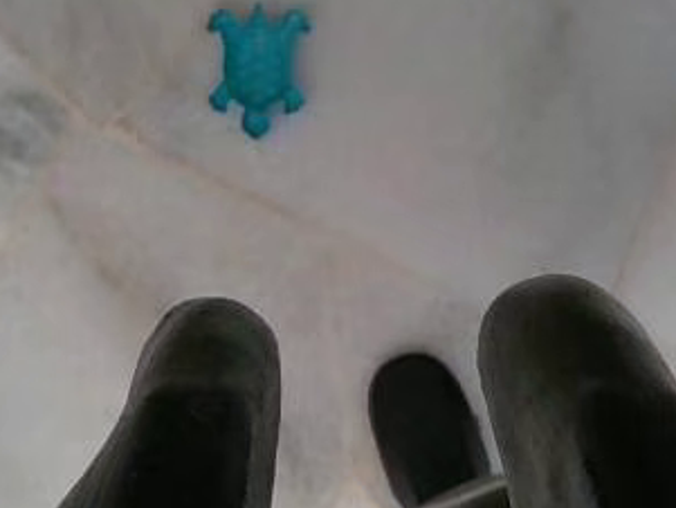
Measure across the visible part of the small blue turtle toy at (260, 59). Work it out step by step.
Physical size ≈ 9.2 cm
Endpoints: (260, 5), (260, 138)
Size in the image = 138 - 5 = 133 px
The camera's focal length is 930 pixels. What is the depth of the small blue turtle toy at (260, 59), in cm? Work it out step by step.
Depth = focal length * physical size / size in the image = 930 * 9.2 / 133 = 64.3 cm
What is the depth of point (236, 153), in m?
0.655
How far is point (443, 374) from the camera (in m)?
0.638
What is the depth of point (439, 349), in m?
0.647
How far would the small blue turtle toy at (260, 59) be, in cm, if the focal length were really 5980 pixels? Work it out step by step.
Depth = focal length * physical size / size in the image = 5980 * 9.2 / 133 = 413.7 cm
